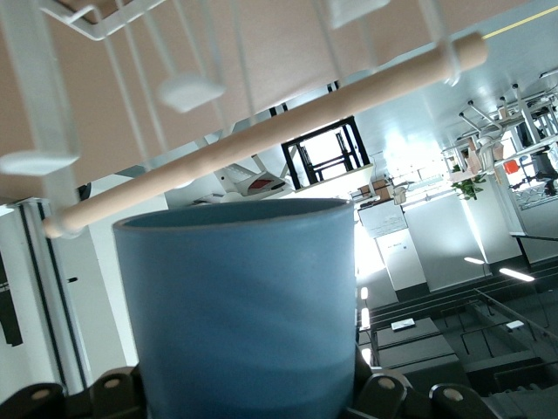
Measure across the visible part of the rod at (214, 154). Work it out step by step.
Real size: about 24.0 cm
Endpoints: (43, 225), (485, 43)
Size in the image = sqrt((485 - 43)^2 + (225 - 43)^2) = 478 px
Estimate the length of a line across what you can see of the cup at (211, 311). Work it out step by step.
Real size: about 6.3 cm
Endpoints: (129, 314), (355, 307)
Size in the image = sqrt((355 - 129)^2 + (314 - 307)^2) = 226 px
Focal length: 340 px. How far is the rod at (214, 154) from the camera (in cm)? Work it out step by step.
Distance = focal length * real size / size in the image = 340 * 24.0 / 478 = 17.1 cm
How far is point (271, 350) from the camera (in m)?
0.082
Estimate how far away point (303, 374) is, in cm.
8.6
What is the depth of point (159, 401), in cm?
9.1
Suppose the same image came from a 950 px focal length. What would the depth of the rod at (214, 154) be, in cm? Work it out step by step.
Distance = focal length * real size / size in the image = 950 * 24.0 / 478 = 47.7 cm
